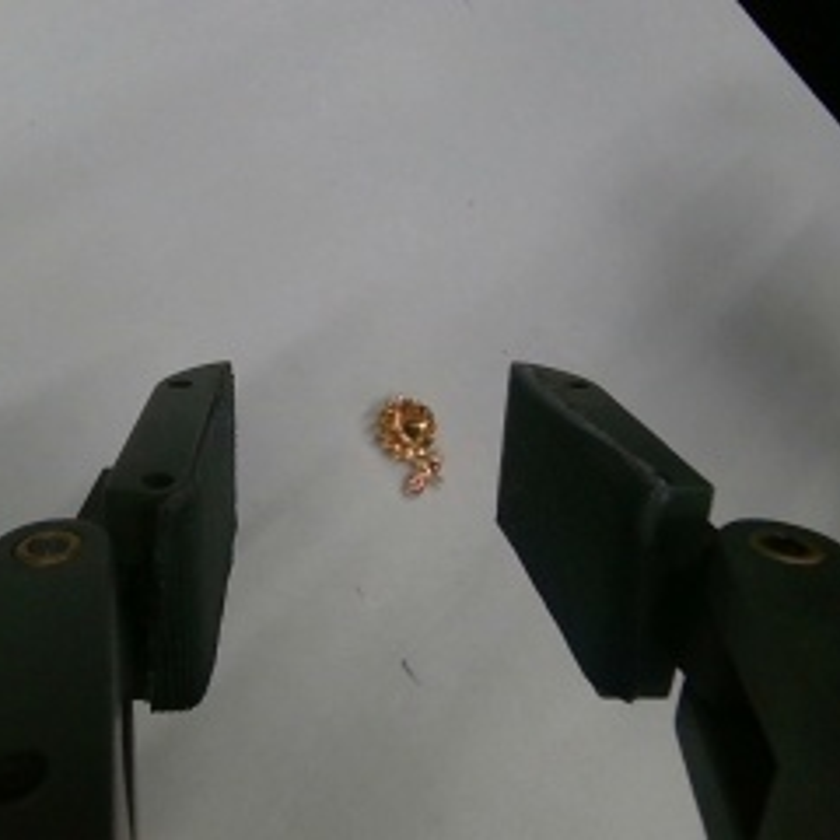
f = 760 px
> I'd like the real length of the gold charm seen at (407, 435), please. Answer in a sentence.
The estimate for the length of the gold charm seen at (407, 435) is 2.2 centimetres.
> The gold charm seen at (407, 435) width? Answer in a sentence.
A grasp on the gold charm seen at (407, 435) requires a jaw opening of about 1.3 centimetres.
